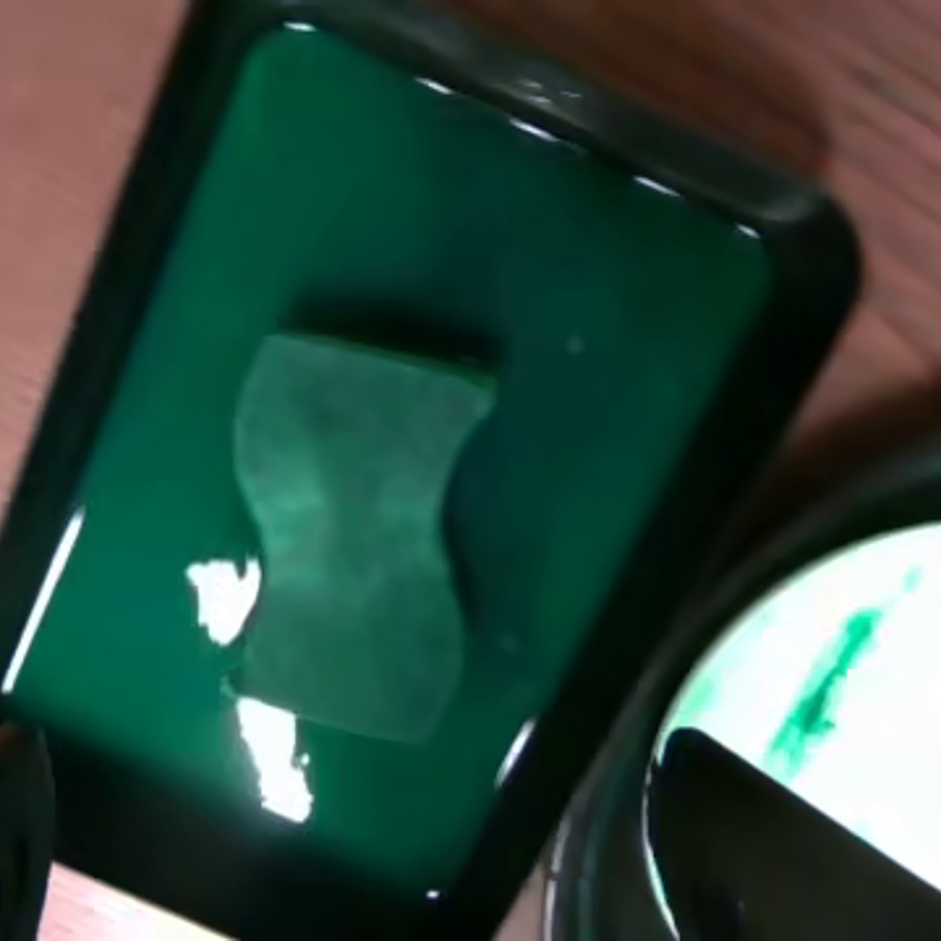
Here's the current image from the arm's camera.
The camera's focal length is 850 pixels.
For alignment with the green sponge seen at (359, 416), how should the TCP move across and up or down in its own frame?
0.3 cm to the right, then 2.1 cm down
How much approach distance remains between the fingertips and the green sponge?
15.5 cm
